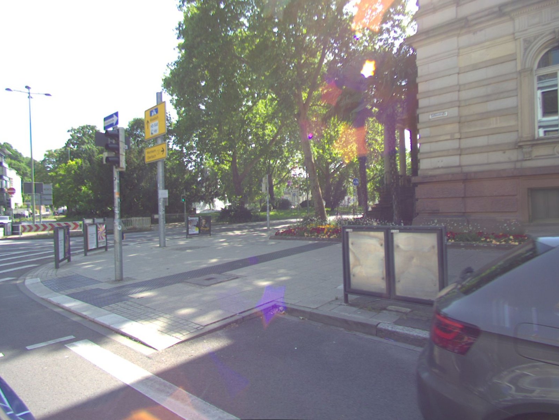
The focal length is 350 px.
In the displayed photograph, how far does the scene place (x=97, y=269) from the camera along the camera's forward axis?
9.14m

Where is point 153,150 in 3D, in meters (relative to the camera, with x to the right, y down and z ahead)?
(-4.92, -2.25, 13.43)

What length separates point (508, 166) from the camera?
10.3m

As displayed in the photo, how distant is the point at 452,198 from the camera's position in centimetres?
1115

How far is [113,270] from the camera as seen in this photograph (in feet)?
29.4

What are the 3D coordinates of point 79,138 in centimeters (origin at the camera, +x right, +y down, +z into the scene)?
(-3981, -1376, 6820)

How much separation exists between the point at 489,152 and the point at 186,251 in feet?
33.4

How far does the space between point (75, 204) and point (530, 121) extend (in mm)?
60623

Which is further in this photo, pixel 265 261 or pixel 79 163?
pixel 79 163

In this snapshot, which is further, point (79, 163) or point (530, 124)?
point (79, 163)

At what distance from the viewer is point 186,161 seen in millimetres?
35982

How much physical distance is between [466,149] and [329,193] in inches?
1540

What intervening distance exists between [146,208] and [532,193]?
37767 mm

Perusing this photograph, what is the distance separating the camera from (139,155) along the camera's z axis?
38.0 m

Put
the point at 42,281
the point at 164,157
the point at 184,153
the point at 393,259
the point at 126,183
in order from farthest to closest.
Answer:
the point at 184,153
the point at 126,183
the point at 164,157
the point at 42,281
the point at 393,259

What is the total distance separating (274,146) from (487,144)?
1340 inches

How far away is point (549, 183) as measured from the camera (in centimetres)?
967

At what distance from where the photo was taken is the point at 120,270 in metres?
9.04

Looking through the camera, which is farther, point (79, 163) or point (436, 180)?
point (79, 163)

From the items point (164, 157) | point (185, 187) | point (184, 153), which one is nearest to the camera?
point (164, 157)

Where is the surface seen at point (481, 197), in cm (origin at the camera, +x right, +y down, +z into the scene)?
(610, -36, 1072)

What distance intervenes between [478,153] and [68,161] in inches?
2658

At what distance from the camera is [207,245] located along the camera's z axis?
13964mm
